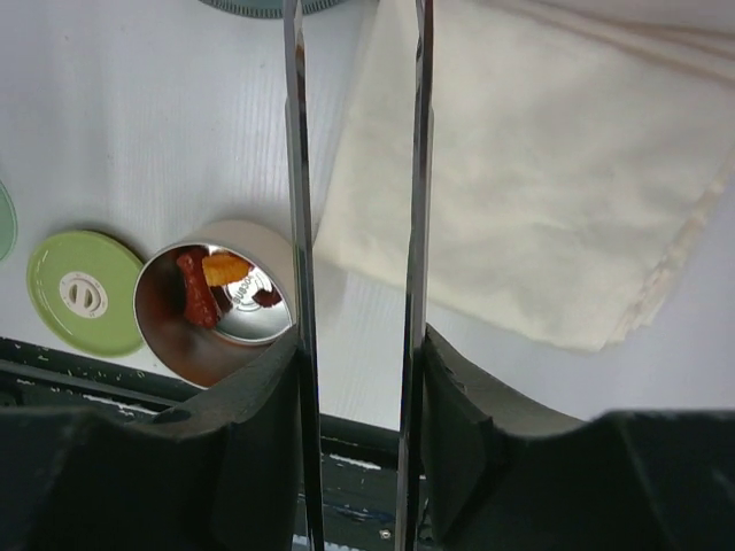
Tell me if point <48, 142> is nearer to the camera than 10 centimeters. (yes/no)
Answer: no
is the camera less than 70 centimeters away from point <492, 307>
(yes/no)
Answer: yes
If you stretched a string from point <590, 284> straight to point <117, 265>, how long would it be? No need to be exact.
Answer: 36 centimeters
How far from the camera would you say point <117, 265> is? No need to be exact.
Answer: 36 centimeters
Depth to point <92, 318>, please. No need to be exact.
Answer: 38 centimeters
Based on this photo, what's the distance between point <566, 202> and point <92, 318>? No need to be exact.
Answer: 39 centimeters
